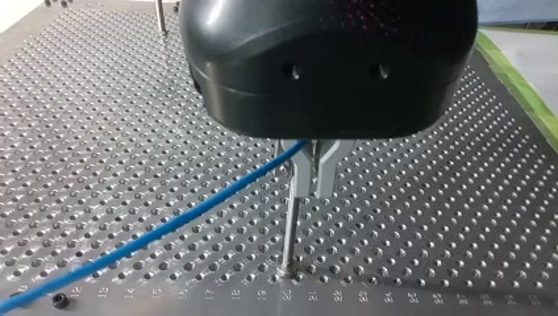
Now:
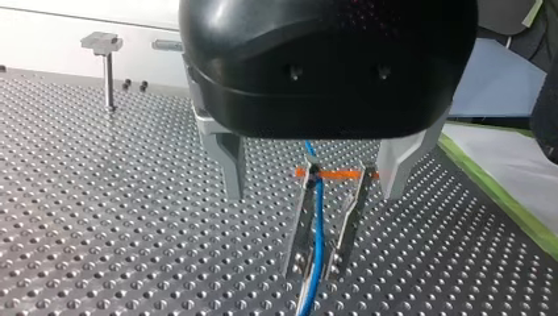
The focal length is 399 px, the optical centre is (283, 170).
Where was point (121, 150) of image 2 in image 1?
[173, 73]
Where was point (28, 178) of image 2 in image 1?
[99, 100]
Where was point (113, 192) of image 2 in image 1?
[167, 111]
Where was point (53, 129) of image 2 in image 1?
[116, 55]
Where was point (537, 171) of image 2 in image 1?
out of view
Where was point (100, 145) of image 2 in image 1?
[155, 69]
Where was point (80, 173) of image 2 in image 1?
[140, 94]
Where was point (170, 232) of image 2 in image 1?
[212, 143]
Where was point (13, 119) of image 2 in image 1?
[84, 47]
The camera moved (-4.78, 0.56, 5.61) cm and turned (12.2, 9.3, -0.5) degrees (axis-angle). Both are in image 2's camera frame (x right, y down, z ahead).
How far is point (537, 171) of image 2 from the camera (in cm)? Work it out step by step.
Same point in image 1: out of view, so can't triangulate
Estimated depth ≈ 68.8 cm
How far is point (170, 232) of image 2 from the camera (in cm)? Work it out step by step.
Same point in image 1: (212, 143)
Lens distortion: small
Corrected for the turn = (212, 143) rotated by (-12.2, -9.3, 0.5) degrees = (141, 228)
Shift in x = 141 − 170 = -29 px
Pixels from centre = 141 − 283 = -142 px
Depth = (focal length × move right − pixels from centre × move ahead) / shift = (399 × (-4.78) − (-142) × 5.61) / (-29) = (-1907.22 − (-796.62)) / (-29) = -1110.6 / (-29) = 38.3 cm
